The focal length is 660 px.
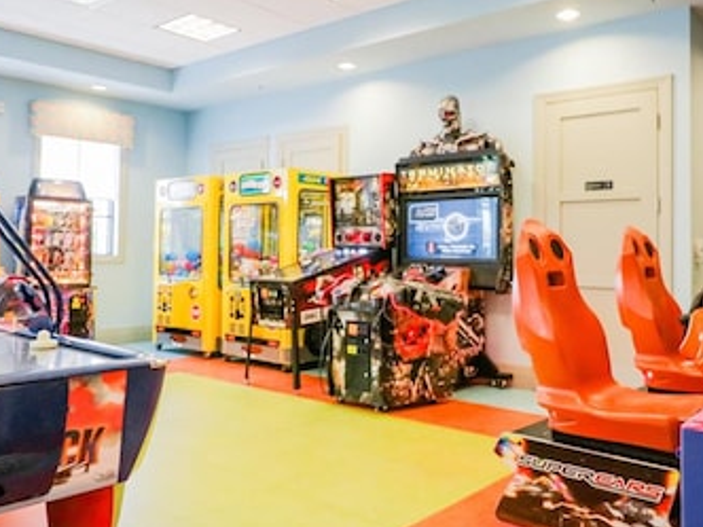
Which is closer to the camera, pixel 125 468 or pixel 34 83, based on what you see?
pixel 125 468

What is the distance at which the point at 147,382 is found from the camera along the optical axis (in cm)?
204

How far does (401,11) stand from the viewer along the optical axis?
6124 mm

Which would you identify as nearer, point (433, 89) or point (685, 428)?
point (685, 428)

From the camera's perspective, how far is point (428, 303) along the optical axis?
16.5 feet

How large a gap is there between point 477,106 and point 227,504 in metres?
4.62

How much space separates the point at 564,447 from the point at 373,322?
2412mm

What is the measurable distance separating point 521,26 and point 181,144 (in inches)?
209

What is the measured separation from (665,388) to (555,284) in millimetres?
1153

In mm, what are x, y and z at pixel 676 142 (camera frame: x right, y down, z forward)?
(2517, -930, 5203)

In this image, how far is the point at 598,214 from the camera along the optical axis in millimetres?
5578

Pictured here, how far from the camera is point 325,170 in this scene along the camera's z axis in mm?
7486

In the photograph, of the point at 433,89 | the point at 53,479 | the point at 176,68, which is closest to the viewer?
the point at 53,479

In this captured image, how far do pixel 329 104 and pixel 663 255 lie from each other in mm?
3982

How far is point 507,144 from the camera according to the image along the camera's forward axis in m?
6.11

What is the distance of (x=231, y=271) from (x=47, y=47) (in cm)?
317

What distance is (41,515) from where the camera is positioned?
2795 mm

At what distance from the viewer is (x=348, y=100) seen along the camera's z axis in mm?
7406

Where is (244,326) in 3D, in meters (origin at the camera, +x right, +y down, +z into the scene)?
(-1.10, 0.66, 6.80)

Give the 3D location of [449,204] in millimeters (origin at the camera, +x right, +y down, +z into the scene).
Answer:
(876, -524, 5953)

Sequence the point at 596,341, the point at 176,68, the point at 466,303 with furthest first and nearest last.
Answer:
the point at 176,68 > the point at 466,303 > the point at 596,341

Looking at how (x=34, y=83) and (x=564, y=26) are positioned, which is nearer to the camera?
(x=564, y=26)

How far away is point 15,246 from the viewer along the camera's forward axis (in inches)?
101
